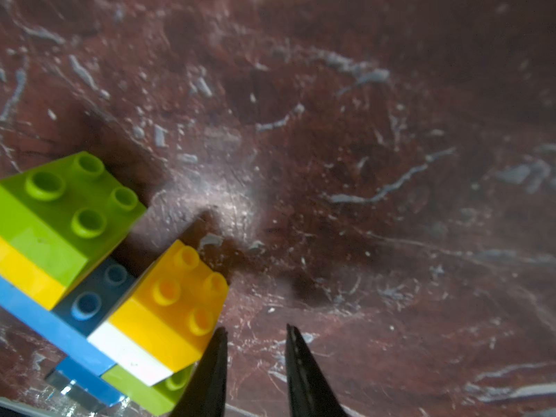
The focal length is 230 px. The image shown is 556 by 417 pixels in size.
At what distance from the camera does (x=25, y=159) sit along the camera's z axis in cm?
9.0

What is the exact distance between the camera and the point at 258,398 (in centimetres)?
14.5

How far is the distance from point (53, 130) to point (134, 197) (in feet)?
0.132

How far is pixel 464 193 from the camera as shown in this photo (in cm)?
7.8

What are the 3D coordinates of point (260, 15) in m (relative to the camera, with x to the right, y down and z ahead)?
(-0.005, -0.049, 0.062)

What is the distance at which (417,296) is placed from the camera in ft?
0.319

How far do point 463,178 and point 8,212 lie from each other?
0.136 meters

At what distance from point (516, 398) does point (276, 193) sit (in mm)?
138

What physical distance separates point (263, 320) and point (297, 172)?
72 mm

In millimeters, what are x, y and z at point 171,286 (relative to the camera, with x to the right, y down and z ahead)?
(-37, 25, 79)

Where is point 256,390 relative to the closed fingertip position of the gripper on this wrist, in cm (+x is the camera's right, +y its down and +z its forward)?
(-0.4, 5.3, 4.6)

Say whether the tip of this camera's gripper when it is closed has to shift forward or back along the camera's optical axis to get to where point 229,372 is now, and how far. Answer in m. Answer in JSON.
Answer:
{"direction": "forward", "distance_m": 0.042}

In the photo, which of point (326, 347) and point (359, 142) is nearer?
point (359, 142)

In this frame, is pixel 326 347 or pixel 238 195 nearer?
pixel 238 195

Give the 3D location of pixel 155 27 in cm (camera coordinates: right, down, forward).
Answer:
(-3.7, -5.0, 6.5)

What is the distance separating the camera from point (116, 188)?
0.082 meters

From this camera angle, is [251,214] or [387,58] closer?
[387,58]

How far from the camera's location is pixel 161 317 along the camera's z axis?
7.5 cm

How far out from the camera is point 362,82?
0.067 metres

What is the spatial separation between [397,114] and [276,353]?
11.5cm

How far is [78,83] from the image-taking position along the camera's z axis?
0.244 ft

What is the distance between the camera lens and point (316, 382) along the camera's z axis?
68 mm

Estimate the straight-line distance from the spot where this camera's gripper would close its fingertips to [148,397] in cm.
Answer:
5.4

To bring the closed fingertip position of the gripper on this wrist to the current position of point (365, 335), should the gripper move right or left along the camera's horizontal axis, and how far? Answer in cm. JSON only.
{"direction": "right", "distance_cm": 4.7}

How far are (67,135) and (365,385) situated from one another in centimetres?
17.3
